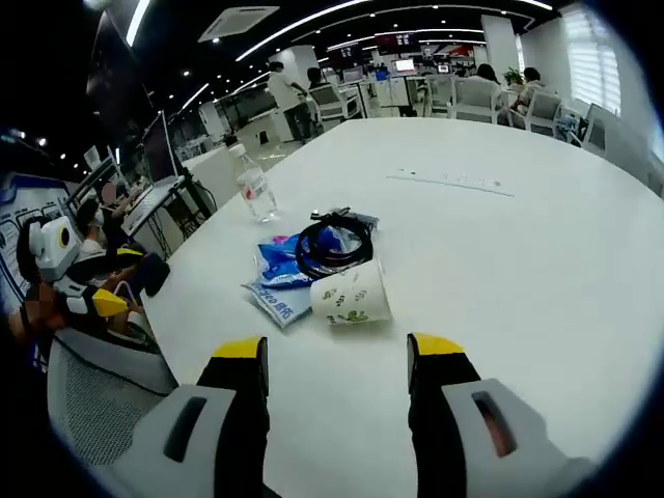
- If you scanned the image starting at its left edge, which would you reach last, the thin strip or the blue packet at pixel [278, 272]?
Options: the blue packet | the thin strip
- the thin strip
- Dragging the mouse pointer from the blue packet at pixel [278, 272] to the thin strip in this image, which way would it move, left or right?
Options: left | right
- right
